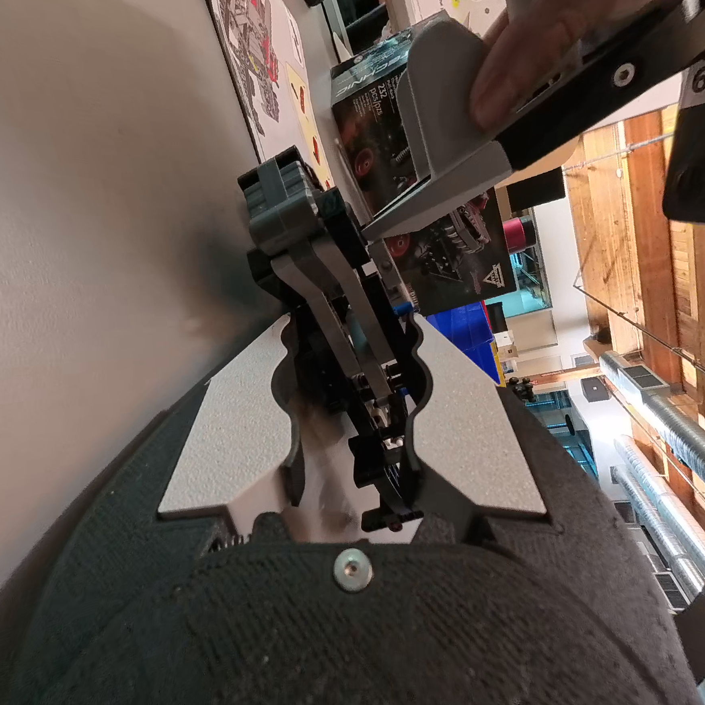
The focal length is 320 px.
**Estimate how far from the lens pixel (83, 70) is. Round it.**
Approx. 0.10 meters

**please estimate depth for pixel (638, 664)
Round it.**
Approx. 0.04 meters

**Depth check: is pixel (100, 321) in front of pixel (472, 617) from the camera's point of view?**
No

